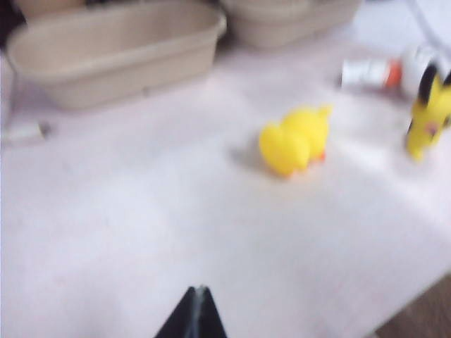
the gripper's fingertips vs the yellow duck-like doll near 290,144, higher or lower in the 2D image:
lower
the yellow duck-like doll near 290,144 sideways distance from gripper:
45 millimetres to the right
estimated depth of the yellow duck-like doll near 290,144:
201 millimetres
